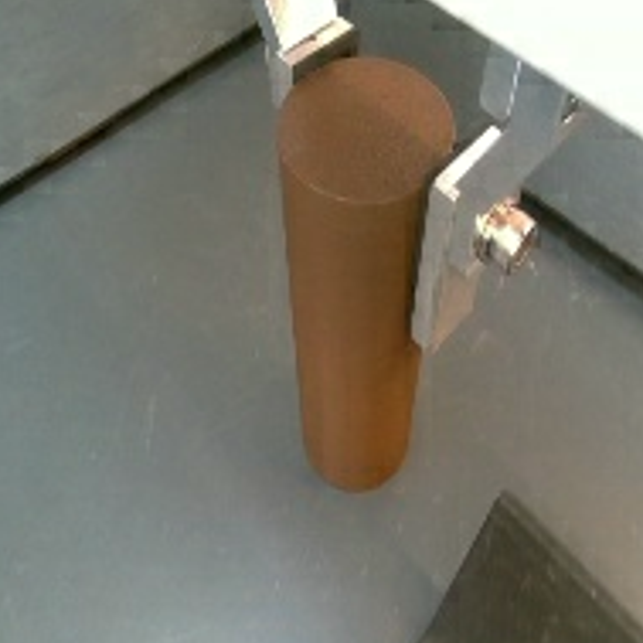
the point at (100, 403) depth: 21.0 cm
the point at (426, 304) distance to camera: 13.0 cm
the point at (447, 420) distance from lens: 20.0 cm
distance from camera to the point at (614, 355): 21.2 cm
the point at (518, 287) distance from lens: 23.2 cm
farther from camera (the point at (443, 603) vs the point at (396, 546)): the point at (396, 546)
